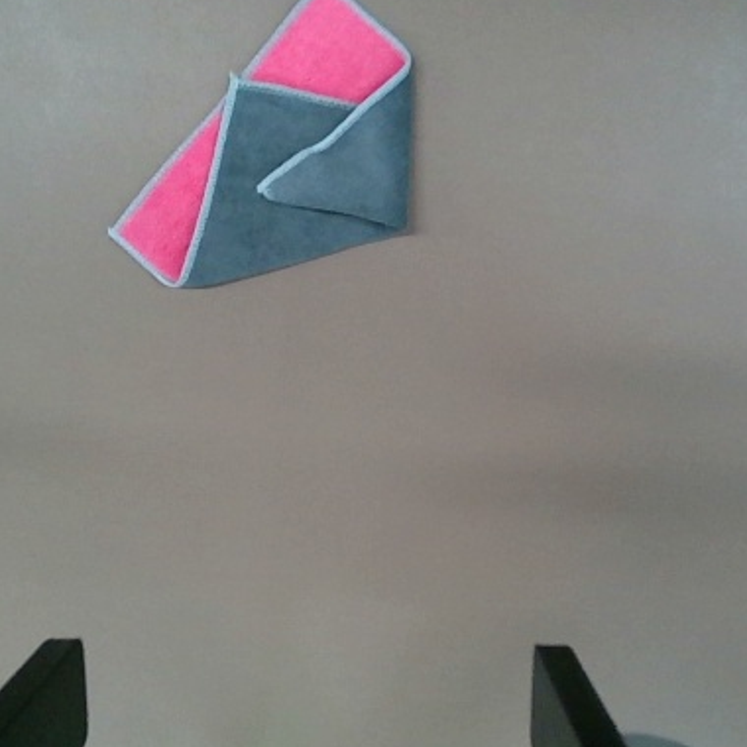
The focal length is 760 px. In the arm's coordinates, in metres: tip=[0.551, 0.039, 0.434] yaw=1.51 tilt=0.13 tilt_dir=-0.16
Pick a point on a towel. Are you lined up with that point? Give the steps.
Towel: pixel (293, 173)
Spot straight below the gripper: (353, 322)
Gap right in the image ≈ -0.041 m
Gap up in the image ≈ 0.111 m
Image right, in the arm's axes = (cos(yaw), sin(yaw)) = (cos(1.51), sin(1.51)) = (0.061, 0.998)
Image up, in the arm's axes = (-sin(yaw), cos(yaw)) = (-0.998, 0.061)
Move = gap right × image right + gap up × image up = -0.041 × (0.061, 0.998) + 0.111 × (-0.998, 0.061) = (-0.113, -0.034) m
Target = tip + move = (0.551, 0.039) + (-0.113, -0.034) = (0.438, 0.005) m
Length of the move = √((-0.113)² + (-0.034)²) = 0.118 m
Lined up (within 0.02 m)? 0.118 ≥ 0.02, so no
